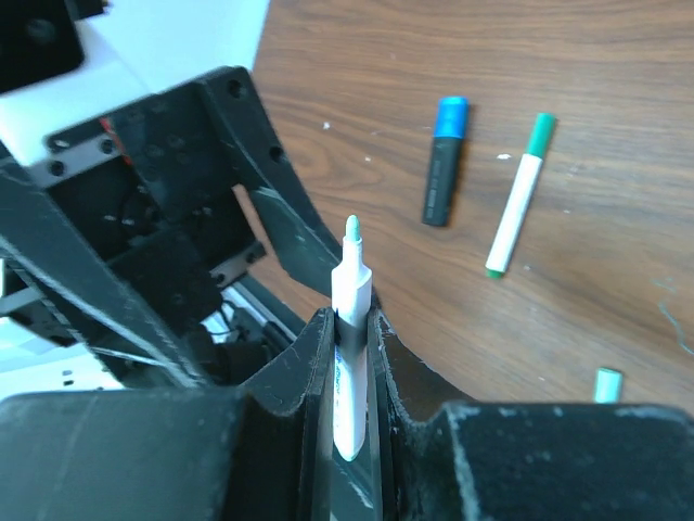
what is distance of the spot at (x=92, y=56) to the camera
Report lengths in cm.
Around 16.9 cm.

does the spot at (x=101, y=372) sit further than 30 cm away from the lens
yes

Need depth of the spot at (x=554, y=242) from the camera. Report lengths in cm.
The spot at (x=554, y=242) sits about 29.5 cm away.

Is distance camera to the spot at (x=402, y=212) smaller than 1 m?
yes

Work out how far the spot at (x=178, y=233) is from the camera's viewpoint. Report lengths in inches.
Looks like 7.6 in.

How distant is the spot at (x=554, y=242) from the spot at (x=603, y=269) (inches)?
Roughly 1.4 in in a straight line.

